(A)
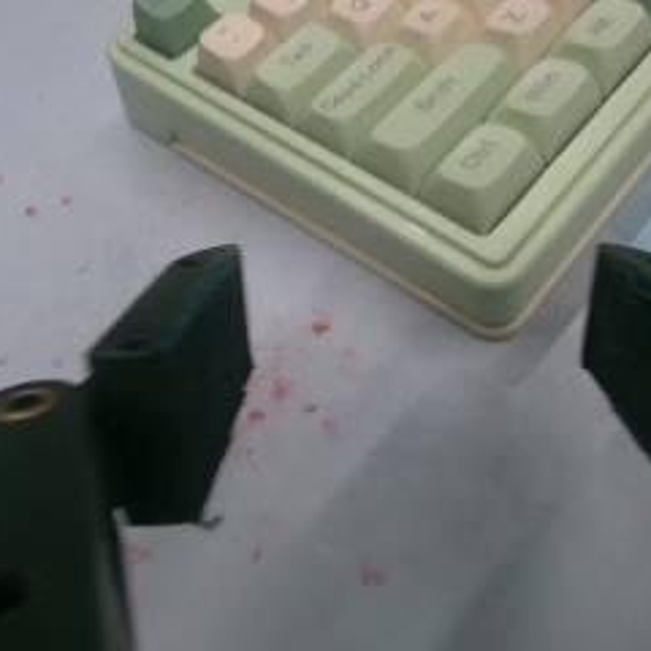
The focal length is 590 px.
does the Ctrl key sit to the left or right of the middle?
Right
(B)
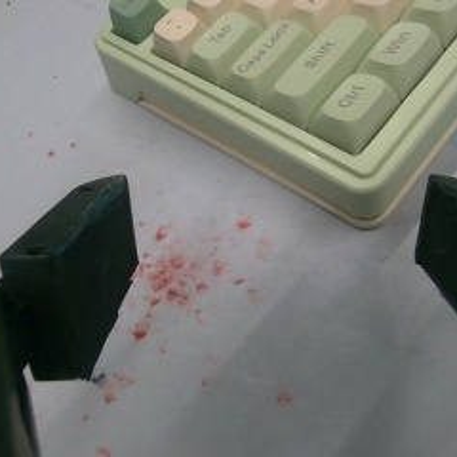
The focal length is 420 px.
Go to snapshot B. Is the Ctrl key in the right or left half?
Right
